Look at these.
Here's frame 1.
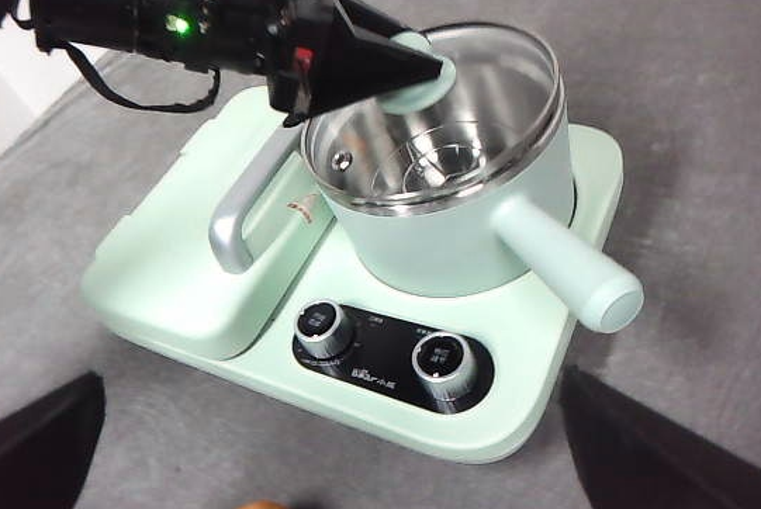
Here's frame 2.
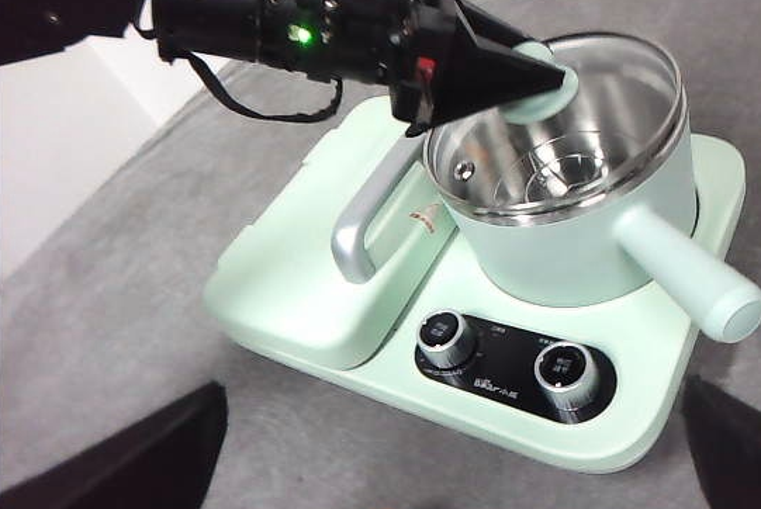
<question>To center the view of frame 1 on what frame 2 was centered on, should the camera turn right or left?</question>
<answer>Left</answer>
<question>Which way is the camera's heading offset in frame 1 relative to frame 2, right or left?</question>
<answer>Right</answer>
